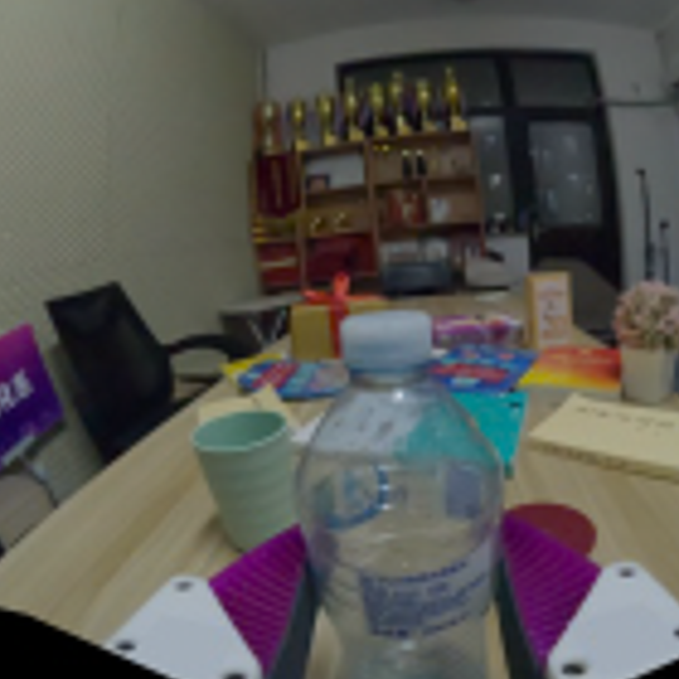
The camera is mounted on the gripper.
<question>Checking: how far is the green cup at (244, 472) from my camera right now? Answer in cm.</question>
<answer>30.1 cm.</answer>
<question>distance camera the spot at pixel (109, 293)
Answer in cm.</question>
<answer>160.4 cm.</answer>
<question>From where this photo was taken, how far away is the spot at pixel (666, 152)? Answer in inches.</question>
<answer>106.2 in.</answer>
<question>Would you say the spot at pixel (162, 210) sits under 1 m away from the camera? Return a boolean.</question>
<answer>False</answer>
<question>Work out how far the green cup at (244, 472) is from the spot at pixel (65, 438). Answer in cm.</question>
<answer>171.6 cm.</answer>
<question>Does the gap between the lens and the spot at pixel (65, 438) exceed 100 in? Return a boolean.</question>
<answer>False</answer>
